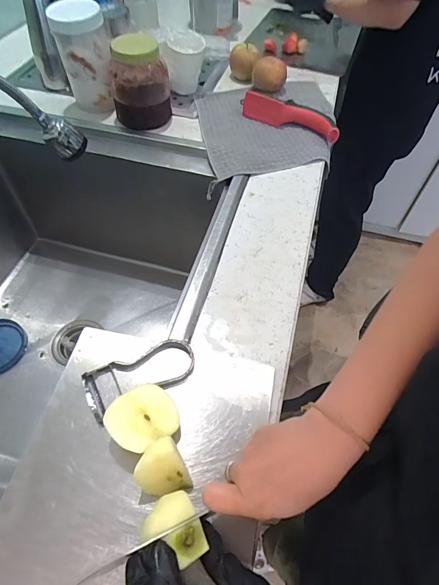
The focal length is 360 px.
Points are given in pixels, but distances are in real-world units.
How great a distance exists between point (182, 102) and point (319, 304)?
879 millimetres

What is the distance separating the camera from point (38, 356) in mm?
727

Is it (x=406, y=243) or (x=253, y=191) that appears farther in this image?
(x=406, y=243)

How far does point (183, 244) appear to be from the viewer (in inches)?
30.88

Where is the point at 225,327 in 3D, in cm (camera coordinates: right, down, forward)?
(0.8, 4.3, 44.5)

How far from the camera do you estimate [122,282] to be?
82.6 centimetres

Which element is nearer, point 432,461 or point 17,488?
point 432,461

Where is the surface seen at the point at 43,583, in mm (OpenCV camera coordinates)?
(-143, 237, 293)

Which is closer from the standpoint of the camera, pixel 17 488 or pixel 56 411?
pixel 17 488

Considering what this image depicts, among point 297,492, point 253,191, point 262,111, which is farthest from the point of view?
point 262,111

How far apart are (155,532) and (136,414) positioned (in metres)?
0.101

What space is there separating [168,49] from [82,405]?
65.0 cm

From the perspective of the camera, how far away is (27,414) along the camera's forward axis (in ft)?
2.197

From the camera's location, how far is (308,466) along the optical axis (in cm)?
27.9

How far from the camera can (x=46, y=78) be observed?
2.434ft

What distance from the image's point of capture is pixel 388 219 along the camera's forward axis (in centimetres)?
141.8

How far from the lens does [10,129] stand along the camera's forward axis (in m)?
0.704

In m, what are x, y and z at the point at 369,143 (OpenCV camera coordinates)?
(0.388, -0.388, 0.930)

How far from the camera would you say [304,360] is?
126.8cm

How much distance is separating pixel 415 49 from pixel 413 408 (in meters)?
0.804

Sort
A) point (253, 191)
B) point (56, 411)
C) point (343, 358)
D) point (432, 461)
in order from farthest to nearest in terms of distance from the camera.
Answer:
point (343, 358) → point (253, 191) → point (56, 411) → point (432, 461)

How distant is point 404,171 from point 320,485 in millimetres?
1213

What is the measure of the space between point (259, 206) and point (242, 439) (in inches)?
13.86
